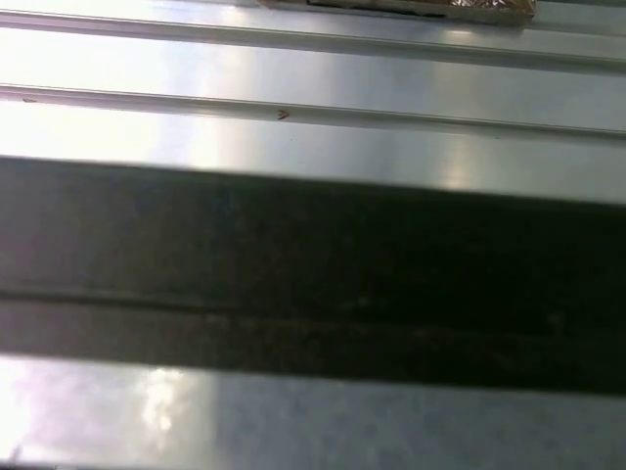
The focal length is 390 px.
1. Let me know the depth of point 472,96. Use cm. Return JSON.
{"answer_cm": 20.5}
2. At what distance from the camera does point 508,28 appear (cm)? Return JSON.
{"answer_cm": 20.7}
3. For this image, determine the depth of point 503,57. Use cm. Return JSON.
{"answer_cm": 20.8}
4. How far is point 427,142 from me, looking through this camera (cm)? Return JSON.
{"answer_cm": 20.2}
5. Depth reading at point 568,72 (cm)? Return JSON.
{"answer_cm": 20.6}
